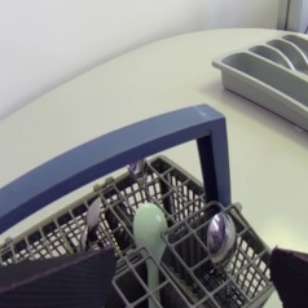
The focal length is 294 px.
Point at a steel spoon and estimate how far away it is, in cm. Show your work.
Position in the image: (217, 234)
Endpoints: (221, 212), (221, 262)
Span in pixels = 262 - 212 = 50 px
Actual span ≈ 3.0 cm
Depth = focal length × actual span / span in pixels = 294 × 3.0 / 50 = 17.6 cm
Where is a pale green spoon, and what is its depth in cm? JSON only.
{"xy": [150, 227], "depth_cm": 18.6}
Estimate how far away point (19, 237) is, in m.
0.200
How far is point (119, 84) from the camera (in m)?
0.580
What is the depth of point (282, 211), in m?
0.354
